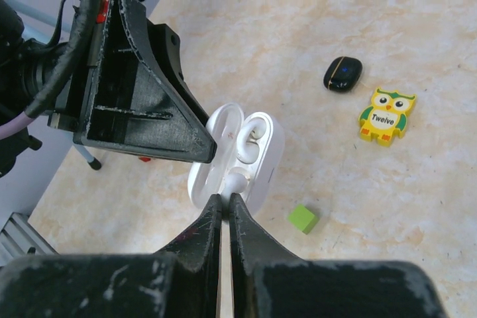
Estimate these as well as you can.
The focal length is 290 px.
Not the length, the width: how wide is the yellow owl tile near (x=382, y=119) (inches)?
2.0 inches.

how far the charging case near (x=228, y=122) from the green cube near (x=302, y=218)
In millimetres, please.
214 millimetres.

